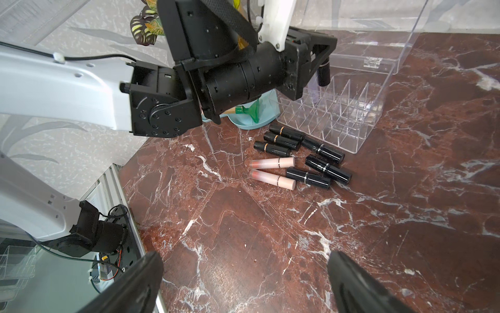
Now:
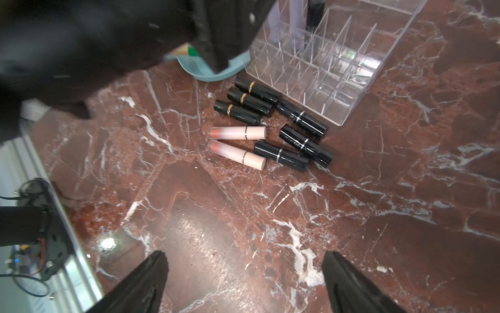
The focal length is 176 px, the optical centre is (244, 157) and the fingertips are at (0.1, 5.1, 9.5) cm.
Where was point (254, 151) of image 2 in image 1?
[285, 175]
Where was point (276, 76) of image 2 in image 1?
[300, 121]
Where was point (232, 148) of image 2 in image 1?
[268, 174]
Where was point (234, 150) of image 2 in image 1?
[270, 175]
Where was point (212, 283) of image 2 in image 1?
[253, 287]
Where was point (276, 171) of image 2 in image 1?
[305, 191]
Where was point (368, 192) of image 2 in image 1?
[386, 204]
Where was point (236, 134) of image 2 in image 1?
[271, 164]
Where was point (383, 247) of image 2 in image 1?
[407, 251]
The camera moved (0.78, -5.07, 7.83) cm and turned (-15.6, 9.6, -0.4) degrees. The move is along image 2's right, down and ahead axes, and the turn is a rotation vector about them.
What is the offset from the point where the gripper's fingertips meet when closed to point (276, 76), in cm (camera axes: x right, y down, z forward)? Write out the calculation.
Match in image 1: (300, 121)
Lens distortion: small
With the camera's turn undone = (300, 121) rotated by (15.6, -9.6, 0.4) degrees = (273, 70)
Disparity in y = 70 - 76 = -6 px, too small to triangulate
Estimated depth: about 28.4 cm
Right of the camera: about 5.3 cm
Down from the camera: about -12.3 cm
Offset = (right, down, depth) - fingertips = (5.3, -12.3, 28.4) - (0.1, 5.1, 9.5) = (5.2, -17.4, 18.9) cm
Between the fingers? no
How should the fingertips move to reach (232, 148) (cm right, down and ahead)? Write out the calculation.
Match in image 1: (268, 174)
Lens distortion: small, but non-square pixels can throw off triangulation
Estimated depth: about 26.3 cm
Right of the camera = (x - centre x) * depth / focal length = (232 - 244) * 26.3 / 176 = -1.8 cm
Down from the camera = (y - centre y) * depth / focal length = (148 - 157) * 26.3 / 176 = -1.3 cm
Offset = (right, down, depth) - fingertips = (-1.8, -1.3, 26.3) - (0.1, 5.1, 9.5) = (-1.9, -6.4, 16.8) cm
Between the fingers? no
